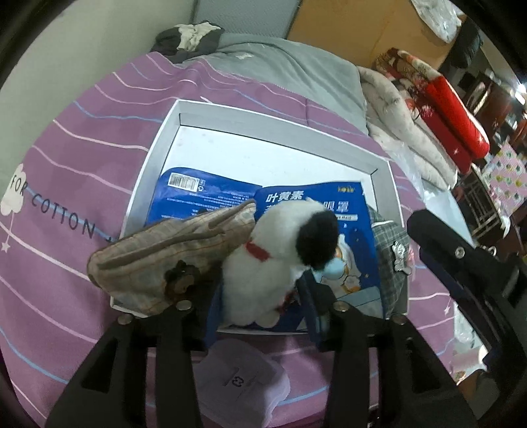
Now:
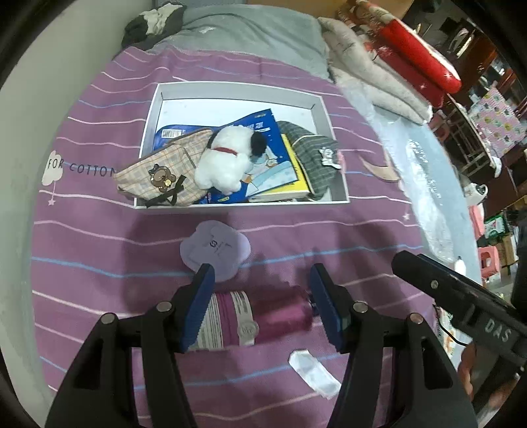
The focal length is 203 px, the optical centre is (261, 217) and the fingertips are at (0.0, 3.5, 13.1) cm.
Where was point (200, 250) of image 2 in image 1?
[217, 389]
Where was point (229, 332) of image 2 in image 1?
out of view
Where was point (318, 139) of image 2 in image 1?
[390, 229]
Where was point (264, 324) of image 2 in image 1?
out of view
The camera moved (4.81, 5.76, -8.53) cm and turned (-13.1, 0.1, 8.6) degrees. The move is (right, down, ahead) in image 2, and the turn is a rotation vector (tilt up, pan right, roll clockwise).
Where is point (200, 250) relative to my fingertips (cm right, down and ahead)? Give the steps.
In image 1: (217, 389)
Lens distortion: too large to triangulate
Depth by eye ≈ 20.3 cm
Right of the camera ≈ -6.4 cm
Down from the camera ≈ 3.5 cm
Offset = (right, down, depth) − fingertips = (-6.4, 3.5, 20.3) − (0.0, 3.5, 13.1) = (-6.4, 0.0, 7.2) cm
Would the fingertips close on that exact spot? no
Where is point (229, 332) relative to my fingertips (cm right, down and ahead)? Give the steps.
In image 1: out of view, so can't triangulate
Depth by eye ≈ 14.3 cm
Right of the camera ≈ -2.6 cm
Down from the camera ≈ 9.3 cm
Offset = (right, down, depth) − fingertips = (-2.6, 9.3, 14.3) − (0.0, 3.5, 13.1) = (-2.6, 5.8, 1.2) cm
Would the fingertips close on that exact spot? no
